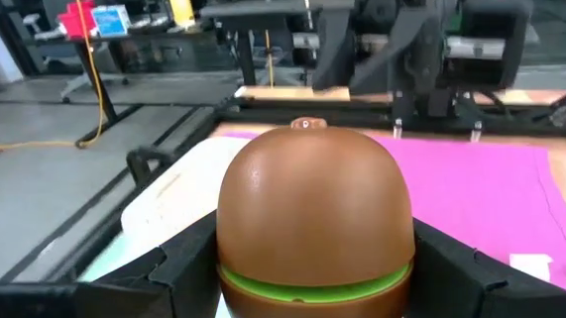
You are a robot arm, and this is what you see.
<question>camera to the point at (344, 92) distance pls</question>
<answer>0.618m</answer>
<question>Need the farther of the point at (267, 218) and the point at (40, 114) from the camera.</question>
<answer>the point at (40, 114)</answer>
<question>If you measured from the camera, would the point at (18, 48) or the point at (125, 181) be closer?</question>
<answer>the point at (125, 181)</answer>
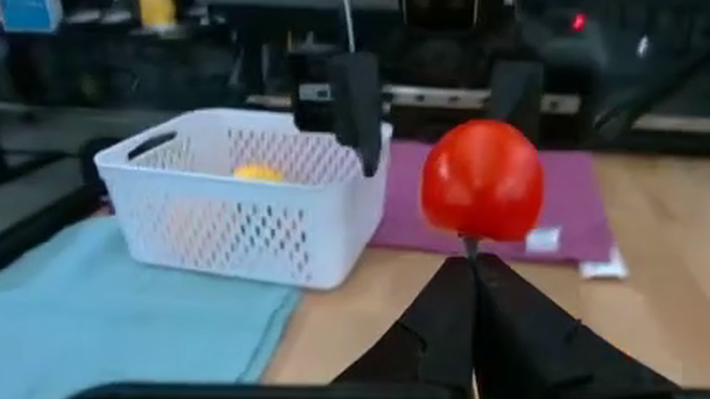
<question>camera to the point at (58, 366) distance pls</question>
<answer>0.324m</answer>
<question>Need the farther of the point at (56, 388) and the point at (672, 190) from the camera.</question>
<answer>the point at (672, 190)</answer>
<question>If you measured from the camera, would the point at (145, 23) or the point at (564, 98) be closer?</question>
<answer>the point at (564, 98)</answer>
